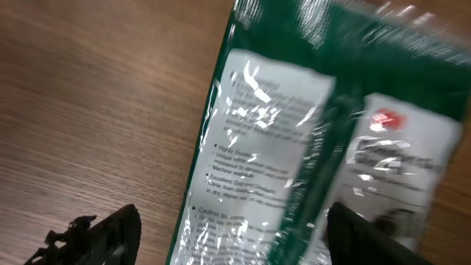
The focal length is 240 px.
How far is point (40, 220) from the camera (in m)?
0.136
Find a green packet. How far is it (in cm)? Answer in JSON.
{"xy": [337, 95], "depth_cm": 11.9}
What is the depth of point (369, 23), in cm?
12.8
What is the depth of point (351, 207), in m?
0.125
